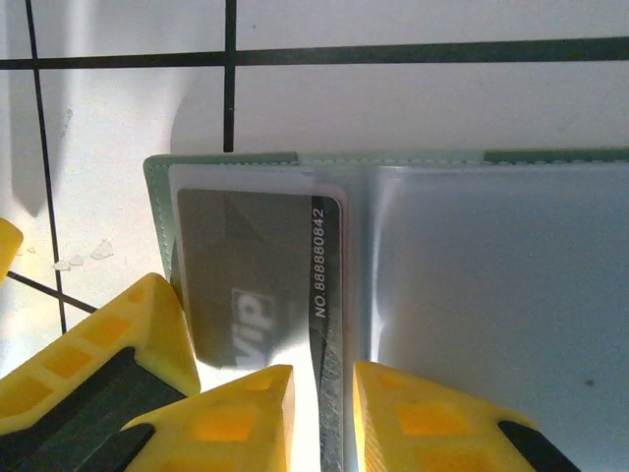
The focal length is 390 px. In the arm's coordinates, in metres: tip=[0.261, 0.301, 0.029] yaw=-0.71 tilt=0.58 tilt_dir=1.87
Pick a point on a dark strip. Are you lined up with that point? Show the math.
Dark strip: at (62, 297)
Where the gripper would land: (335, 371)
Offset right in the picture ≈ -0.146 m
Offset up in the picture ≈ -0.004 m
Picture right, in the arm's axes = (cos(yaw), sin(yaw)) = (cos(-0.71), sin(-0.71)) = (0.758, -0.652)
Picture up, in the arm's axes = (-sin(yaw), cos(yaw)) = (0.652, 0.758)
Move = offset right * picture right + offset up * picture up = -0.146 * (0.758, -0.652) + (-0.004) * (0.652, 0.758) = (-0.113, 0.092) m
Goal = tip + move = (0.261, 0.301) + (-0.113, 0.092) = (0.148, 0.393) m
Distance to move = sqrt((-0.113)^2 + 0.092^2) = 0.146 m
Lined up (within 0.02 m)? 0.146 >= 0.02, so no
